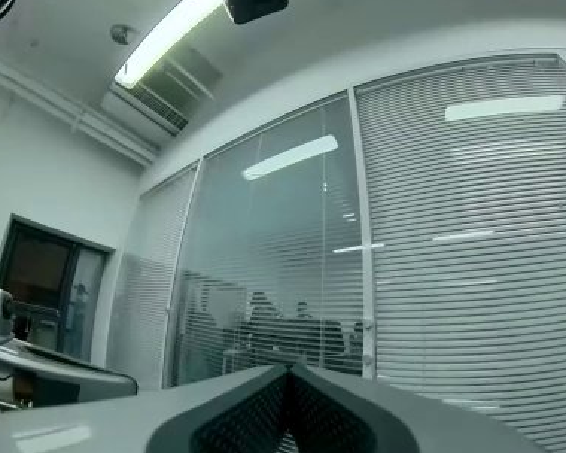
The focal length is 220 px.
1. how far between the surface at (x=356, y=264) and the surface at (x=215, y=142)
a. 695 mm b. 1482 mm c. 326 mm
b
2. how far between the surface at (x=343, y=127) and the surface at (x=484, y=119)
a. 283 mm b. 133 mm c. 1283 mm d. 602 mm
d
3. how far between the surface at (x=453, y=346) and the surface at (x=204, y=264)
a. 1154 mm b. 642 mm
a
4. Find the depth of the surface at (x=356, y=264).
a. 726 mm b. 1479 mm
a
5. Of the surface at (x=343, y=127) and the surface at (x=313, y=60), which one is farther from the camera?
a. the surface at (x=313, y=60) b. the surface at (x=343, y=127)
a
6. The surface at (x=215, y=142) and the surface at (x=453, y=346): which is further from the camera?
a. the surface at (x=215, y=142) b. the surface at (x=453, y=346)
a
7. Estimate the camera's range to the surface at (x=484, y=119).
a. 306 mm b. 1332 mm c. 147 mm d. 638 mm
d
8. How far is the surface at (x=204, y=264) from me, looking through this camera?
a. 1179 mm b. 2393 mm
a
